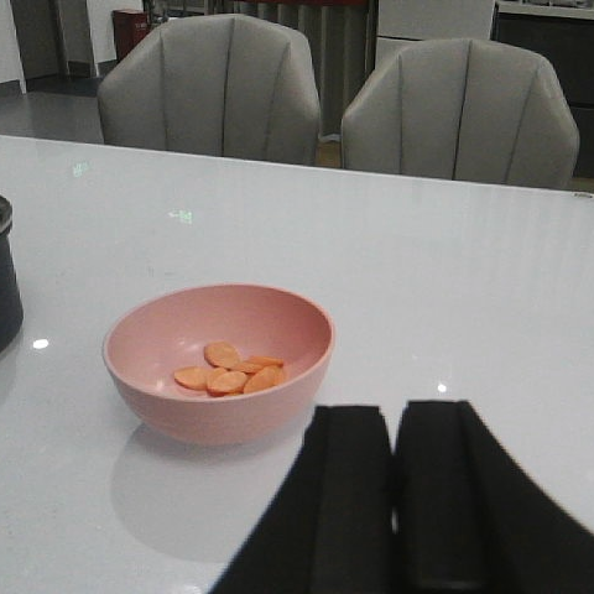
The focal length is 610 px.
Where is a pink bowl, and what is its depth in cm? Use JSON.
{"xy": [161, 337], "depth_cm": 39.3}
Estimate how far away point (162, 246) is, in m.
0.62
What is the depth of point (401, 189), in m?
0.84
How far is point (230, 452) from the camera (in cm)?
36.1
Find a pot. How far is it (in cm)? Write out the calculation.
Pixel: (4, 306)
Edge pixels: (4, 199), (4, 348)
Size in pixels = 348 - 199 = 149 px
True size ~ 10.7 cm
Depth = focal length * true size / size in pixels = 610 * 10.7 / 149 = 43.8 cm
